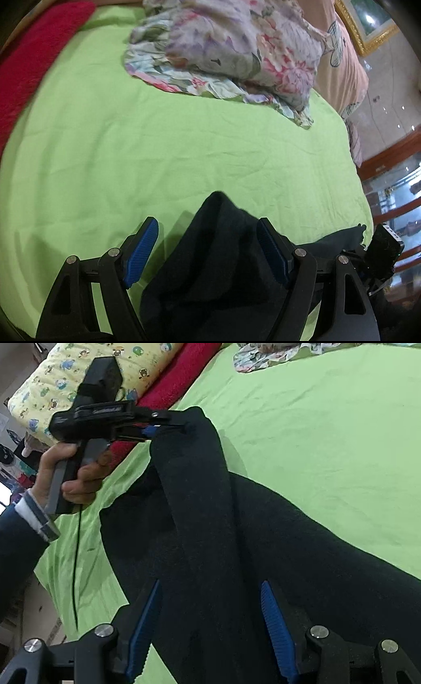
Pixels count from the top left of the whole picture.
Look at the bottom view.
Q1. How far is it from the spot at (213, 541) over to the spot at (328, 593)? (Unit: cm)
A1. About 8.2 centimetres

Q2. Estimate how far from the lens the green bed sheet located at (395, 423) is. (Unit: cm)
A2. About 15.4 centimetres

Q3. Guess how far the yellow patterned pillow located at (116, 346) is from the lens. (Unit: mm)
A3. About 447 millimetres

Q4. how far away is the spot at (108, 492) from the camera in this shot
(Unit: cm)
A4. About 43.2 centimetres

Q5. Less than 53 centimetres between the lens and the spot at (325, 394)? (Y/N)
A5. Y

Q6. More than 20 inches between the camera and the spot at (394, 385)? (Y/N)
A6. N

